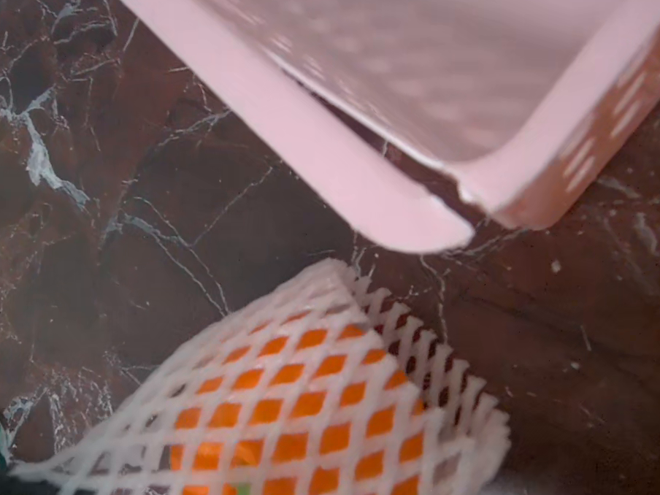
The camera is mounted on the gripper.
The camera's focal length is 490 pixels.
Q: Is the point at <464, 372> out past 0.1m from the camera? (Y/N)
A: Y.
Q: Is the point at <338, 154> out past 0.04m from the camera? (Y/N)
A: Y.
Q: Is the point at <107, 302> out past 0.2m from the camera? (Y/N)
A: Y.
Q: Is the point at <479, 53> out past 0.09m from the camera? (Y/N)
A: Y.
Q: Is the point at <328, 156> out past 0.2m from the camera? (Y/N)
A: N.
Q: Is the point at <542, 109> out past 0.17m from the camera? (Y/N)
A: N.
